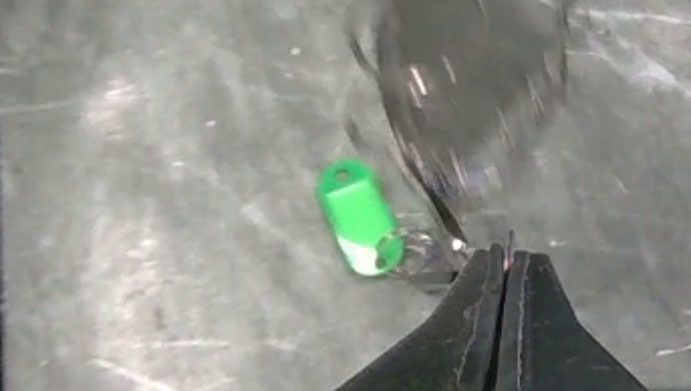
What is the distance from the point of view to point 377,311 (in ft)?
1.104

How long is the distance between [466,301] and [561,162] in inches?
9.34

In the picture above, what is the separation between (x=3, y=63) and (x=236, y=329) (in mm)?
147

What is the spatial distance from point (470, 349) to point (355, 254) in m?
0.241

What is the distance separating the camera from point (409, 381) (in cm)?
9.1

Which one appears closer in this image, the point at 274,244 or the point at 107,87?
the point at 274,244

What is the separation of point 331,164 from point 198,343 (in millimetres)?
82

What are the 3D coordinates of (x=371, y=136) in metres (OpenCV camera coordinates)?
(0.012, -0.024, 0.358)

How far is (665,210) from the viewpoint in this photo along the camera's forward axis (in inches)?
13.04

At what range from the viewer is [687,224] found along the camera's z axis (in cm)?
32.9

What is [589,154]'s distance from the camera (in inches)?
13.48

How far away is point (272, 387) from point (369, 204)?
7.5cm

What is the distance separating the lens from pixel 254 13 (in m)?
0.379

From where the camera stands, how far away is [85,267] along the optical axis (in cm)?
35.7

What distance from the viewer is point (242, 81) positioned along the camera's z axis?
0.371 m

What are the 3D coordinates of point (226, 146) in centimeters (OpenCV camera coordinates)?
(-4.4, -2.0, 36.4)

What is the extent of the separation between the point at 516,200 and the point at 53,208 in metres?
0.177

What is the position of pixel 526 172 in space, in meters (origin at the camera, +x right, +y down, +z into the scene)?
(0.072, -0.009, 0.344)

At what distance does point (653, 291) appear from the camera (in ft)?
1.061
